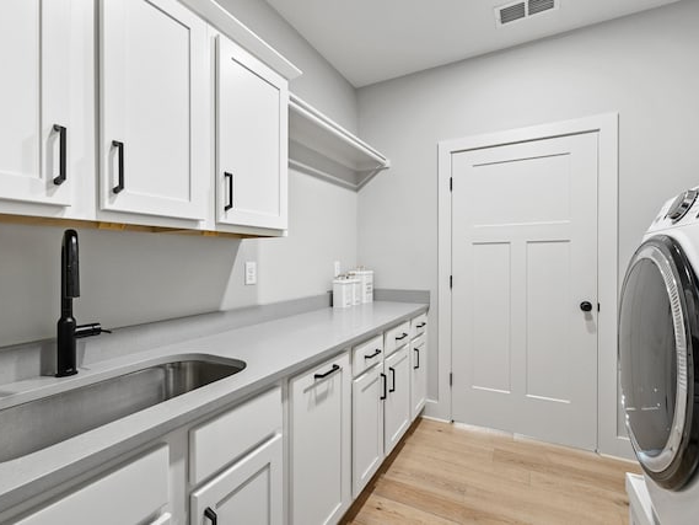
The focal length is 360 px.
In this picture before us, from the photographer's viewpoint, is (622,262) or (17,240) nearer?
(17,240)

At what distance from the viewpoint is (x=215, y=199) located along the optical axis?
4.45 ft

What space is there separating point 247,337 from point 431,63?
7.86ft

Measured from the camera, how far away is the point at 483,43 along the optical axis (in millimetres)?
2445

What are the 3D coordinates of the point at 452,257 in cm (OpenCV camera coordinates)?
(78, -4, 268)

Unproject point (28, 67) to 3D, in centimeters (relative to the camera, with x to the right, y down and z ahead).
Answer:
(-75, -46, 85)

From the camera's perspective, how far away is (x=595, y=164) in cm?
224

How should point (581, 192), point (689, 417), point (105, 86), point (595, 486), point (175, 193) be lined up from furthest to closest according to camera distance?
1. point (581, 192)
2. point (595, 486)
3. point (175, 193)
4. point (105, 86)
5. point (689, 417)

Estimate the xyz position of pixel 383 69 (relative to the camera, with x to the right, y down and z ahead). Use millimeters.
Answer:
(271, -1514, 2795)

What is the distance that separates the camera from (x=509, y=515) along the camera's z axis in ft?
5.61

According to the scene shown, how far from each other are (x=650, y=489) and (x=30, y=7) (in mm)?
2020

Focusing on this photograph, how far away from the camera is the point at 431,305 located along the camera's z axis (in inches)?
109

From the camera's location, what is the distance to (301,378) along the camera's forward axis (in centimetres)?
128

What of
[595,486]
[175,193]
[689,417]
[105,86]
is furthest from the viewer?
[595,486]

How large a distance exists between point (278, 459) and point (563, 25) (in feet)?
9.51

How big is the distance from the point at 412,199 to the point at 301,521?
222 centimetres

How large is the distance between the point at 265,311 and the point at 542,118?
2.21 metres

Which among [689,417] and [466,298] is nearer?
[689,417]

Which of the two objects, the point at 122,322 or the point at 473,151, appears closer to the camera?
the point at 122,322

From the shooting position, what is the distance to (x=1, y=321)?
1057 millimetres

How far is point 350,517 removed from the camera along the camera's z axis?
171cm

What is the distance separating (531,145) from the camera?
7.94ft

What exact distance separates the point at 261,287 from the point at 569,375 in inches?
81.1
